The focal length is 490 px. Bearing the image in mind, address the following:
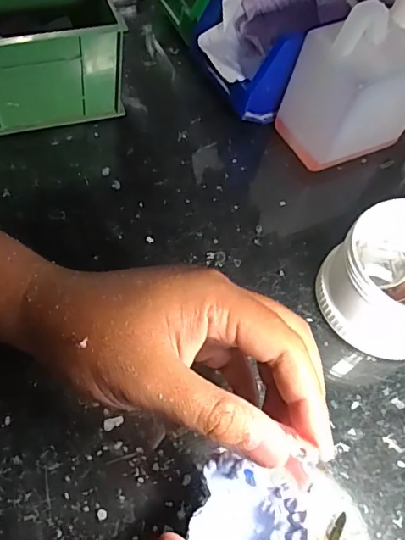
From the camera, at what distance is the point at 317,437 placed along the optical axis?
0.23 meters

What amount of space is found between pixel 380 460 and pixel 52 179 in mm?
321

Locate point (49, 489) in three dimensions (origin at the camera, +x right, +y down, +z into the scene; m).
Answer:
(-0.093, 0.134, 0.278)

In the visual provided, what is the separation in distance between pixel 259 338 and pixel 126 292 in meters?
0.07

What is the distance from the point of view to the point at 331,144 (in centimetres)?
41.8

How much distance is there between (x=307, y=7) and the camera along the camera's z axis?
0.46 m

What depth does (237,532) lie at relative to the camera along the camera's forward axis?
24.8 centimetres

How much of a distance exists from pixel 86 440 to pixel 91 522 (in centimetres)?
4.8

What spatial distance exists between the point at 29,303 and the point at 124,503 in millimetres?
139

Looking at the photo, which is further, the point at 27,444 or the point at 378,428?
the point at 378,428

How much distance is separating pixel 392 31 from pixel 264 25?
12.7cm

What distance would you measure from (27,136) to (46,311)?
25.6cm

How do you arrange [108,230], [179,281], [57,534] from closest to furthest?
[179,281] < [57,534] < [108,230]

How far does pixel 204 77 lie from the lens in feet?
1.60

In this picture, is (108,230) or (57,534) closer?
(57,534)

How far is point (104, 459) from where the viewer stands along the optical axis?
0.29m

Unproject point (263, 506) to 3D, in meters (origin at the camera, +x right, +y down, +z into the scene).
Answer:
(0.030, 0.122, 0.251)

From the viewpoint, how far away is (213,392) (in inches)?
8.66

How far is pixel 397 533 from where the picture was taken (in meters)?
0.30

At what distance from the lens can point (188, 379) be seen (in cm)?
22.1

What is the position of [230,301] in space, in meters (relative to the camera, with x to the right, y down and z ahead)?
(0.012, 0.015, 0.235)

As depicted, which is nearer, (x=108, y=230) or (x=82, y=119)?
(x=108, y=230)

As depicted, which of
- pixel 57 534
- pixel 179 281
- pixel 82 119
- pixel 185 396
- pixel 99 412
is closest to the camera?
pixel 185 396
